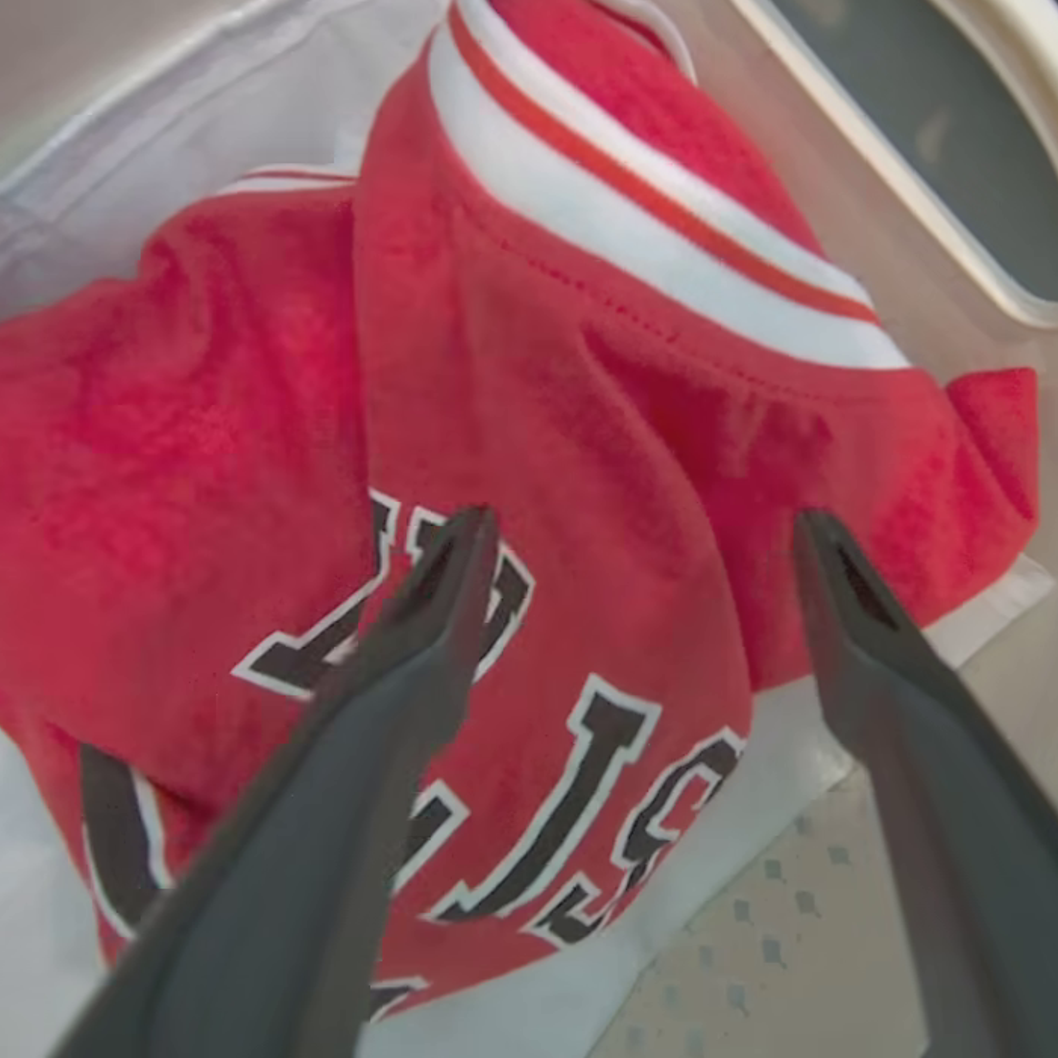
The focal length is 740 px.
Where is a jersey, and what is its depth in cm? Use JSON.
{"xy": [534, 322], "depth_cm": 10.2}
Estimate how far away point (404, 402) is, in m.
0.118
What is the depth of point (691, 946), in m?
0.179
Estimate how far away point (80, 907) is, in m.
0.159
